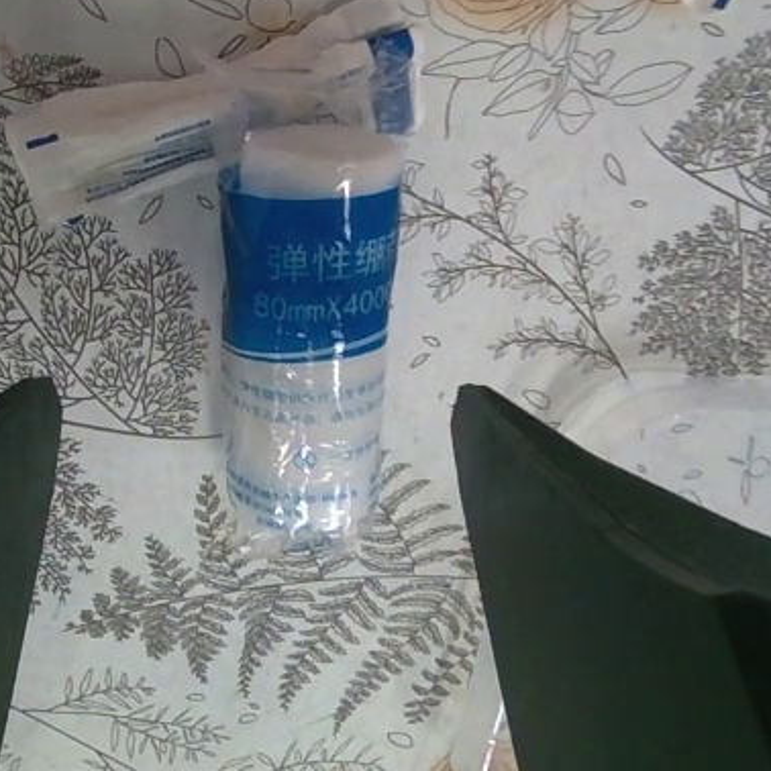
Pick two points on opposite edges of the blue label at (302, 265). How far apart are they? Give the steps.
Real size: about 3.2 cm
Edges: (227, 265), (394, 265)
Size in pixels = 394 - 227 = 167 px
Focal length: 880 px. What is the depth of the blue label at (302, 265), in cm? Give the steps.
Distance from the camera = focal length * real size / size in pixels = 880 * 3.2 / 167 = 16.9 cm
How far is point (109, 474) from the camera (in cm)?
20.7
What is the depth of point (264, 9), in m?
0.180
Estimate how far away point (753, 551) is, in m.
0.080
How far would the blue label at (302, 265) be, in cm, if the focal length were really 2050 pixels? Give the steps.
Distance from the camera = focal length * real size / size in pixels = 2050 * 3.2 / 167 = 39.3 cm
